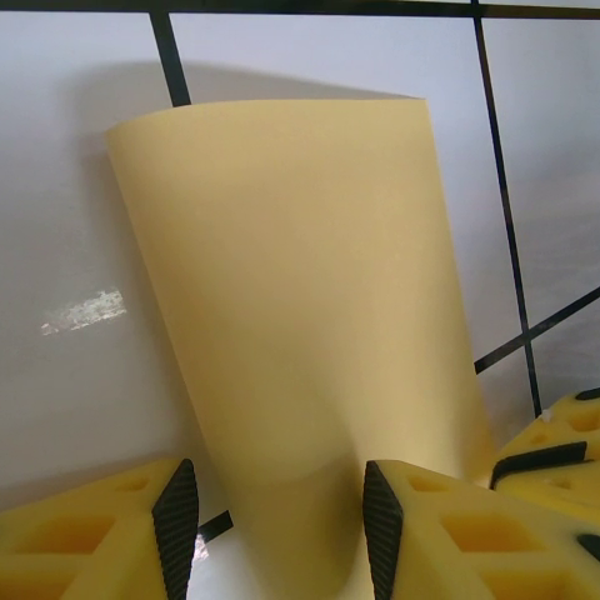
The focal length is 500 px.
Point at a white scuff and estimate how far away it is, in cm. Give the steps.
Position in the image: (105, 306)
Edges: (42, 323), (123, 300)
Span in pixels = √((123 − 42)² + (323 − 300)²) = 84 px
Actual span ≈ 1.4 cm
Distance = focal length × actual span / span in pixels = 500 × 1.4 / 84 = 8.3 cm
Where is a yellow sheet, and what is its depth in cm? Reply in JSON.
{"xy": [289, 218], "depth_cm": 9.5}
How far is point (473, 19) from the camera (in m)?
0.141
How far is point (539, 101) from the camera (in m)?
0.161
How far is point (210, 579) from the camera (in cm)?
9.9
